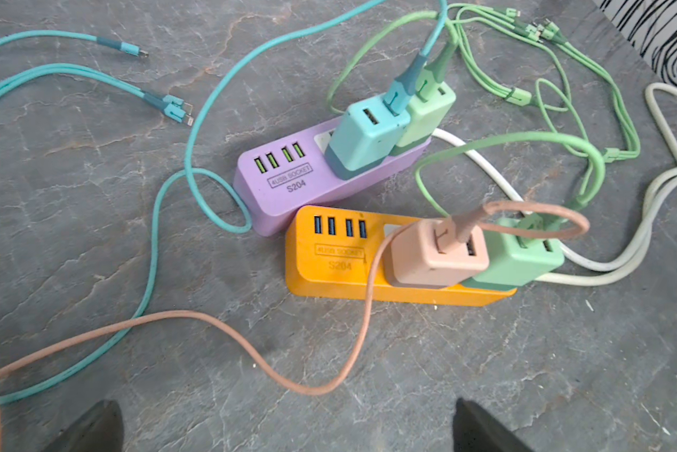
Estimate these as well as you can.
In a y-up frame laid over the photo, is the y component of the offset vector from the teal plug at pixel 366,135 toward the green plug at pixel 516,262 positive or negative?
negative
In image coordinates where x increases rightward, what sign, negative or positive, does the horizontal displacement from the green plug at pixel 516,262 to the teal plug at pixel 366,135 have?
negative
Would light from a torch held at the green plug at pixel 516,262 have to travel left or right across the picture to reach the teal plug at pixel 366,135?
left
To nest the pink plug at pixel 436,254 onto the purple power strip at pixel 300,185, which horizontal direction must the pink plug at pixel 436,254 move as the camera sees it: right or left?
left
In the camera's view, should the gripper head left or right to get from the pink plug at pixel 436,254 to the purple power strip at pixel 300,185?
left
